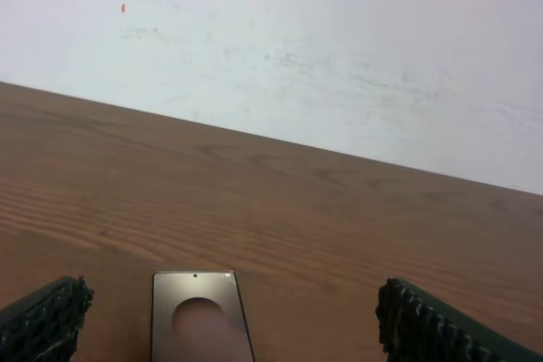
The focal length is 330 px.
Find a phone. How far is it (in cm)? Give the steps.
Position in the image: (199, 317)
Endpoints: (152, 316), (243, 316)
Span in pixels = 243 - 152 = 91 px
Real span: about 7.5 cm
Depth = focal length * real span / span in pixels = 330 * 7.5 / 91 = 27.2 cm
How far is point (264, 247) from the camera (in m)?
0.364
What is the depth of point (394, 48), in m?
0.536
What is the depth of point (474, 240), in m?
0.461
